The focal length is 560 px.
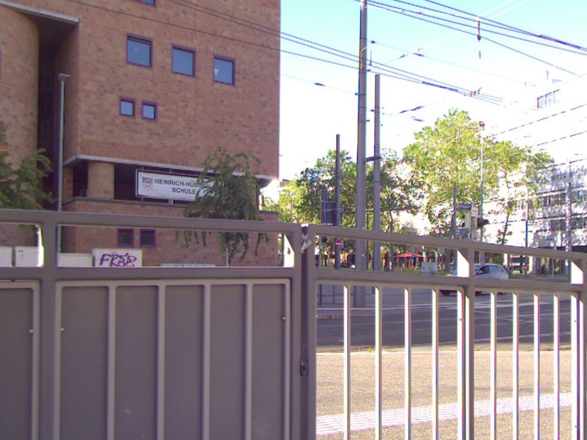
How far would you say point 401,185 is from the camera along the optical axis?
6236cm

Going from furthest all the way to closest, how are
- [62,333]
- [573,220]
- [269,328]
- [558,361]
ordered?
[573,220]
[269,328]
[62,333]
[558,361]

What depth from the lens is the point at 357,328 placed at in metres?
11.2

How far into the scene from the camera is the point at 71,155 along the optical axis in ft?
95.0

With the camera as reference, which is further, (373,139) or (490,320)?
(373,139)

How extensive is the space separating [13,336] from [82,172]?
26.9 m

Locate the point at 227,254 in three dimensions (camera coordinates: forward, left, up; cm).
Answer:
(2713, 319, -160)

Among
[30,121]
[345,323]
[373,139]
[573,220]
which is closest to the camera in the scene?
[345,323]

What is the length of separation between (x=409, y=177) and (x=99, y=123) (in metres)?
40.9

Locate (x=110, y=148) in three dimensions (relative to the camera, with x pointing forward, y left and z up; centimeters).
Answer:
(2951, 954, 353)

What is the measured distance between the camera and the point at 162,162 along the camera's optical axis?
31105 millimetres

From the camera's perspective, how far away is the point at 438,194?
67.8 m

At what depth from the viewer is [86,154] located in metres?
28.8

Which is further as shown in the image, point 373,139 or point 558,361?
point 373,139

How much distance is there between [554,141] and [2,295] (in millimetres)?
76416

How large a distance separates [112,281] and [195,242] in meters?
18.3

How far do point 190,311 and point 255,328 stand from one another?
1.55 metres

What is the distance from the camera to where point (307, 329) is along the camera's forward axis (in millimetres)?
10908

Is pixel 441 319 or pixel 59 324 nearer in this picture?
pixel 59 324

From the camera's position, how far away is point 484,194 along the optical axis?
6560cm

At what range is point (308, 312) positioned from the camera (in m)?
13.7

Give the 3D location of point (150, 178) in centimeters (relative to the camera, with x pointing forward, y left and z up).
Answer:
(3085, 782, 216)

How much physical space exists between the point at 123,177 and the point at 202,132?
735cm
